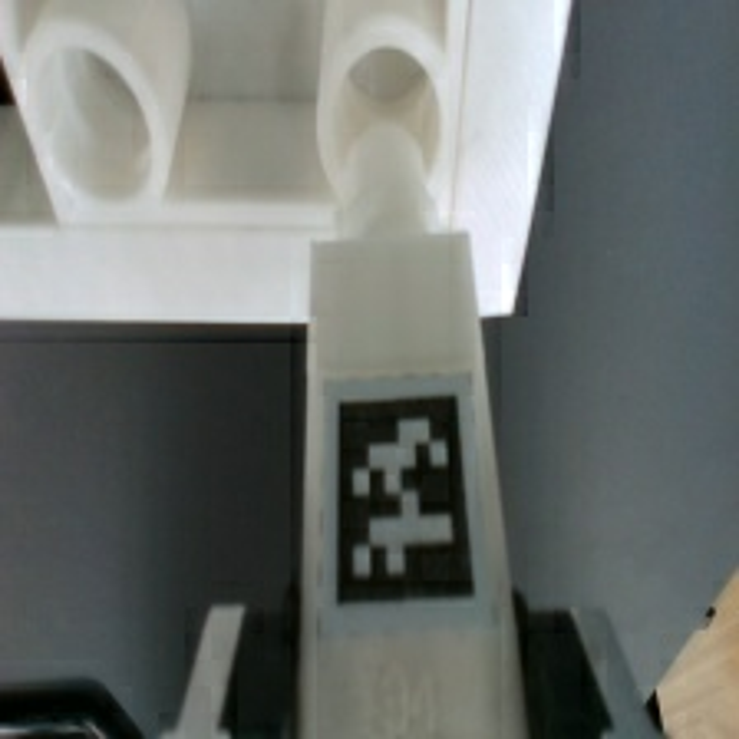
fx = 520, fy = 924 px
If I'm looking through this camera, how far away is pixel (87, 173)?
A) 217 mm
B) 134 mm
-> B)
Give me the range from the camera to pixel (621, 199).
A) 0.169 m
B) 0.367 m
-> A)
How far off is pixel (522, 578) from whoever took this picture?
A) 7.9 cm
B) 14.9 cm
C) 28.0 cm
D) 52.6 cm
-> C)
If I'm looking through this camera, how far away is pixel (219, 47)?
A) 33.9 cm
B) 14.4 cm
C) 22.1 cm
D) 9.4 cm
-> B)
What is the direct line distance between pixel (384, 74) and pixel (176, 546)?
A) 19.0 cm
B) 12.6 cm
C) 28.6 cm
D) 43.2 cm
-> A)
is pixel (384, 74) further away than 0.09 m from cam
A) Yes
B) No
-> A)
